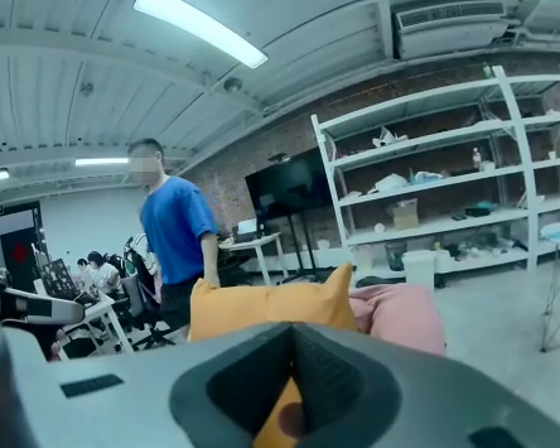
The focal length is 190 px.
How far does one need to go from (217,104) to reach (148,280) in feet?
8.350

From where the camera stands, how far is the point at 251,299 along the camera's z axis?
1.138 ft

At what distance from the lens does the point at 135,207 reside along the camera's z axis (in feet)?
14.061

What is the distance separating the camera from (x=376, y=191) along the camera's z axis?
71.64 inches

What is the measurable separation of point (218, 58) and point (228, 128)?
5.172ft

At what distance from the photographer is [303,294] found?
1.004ft

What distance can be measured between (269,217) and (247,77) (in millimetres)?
1945

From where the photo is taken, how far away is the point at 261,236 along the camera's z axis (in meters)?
3.018

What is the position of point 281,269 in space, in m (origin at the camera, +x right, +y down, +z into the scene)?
(0.028, 0.765, 3.155)

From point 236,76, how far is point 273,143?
3.685ft

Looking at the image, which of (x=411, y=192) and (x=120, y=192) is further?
(x=120, y=192)

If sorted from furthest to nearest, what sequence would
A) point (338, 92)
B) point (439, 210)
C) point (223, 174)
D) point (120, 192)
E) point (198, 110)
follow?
point (120, 192) → point (223, 174) → point (198, 110) → point (338, 92) → point (439, 210)

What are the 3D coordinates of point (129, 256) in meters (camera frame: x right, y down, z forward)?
(-1.387, 0.290, 1.509)

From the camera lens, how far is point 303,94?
2.403 metres

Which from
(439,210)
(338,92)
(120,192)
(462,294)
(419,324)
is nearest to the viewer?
(419,324)

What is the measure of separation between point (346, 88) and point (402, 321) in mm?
2867

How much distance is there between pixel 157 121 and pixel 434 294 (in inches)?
164.08

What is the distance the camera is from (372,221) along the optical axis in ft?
7.686

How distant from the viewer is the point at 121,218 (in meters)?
3.965

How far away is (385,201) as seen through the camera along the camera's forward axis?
2.214m

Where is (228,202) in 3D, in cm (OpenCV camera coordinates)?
(-98.1, -41.1, 361.1)

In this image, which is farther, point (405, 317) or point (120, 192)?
point (120, 192)

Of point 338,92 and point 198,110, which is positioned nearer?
point 338,92
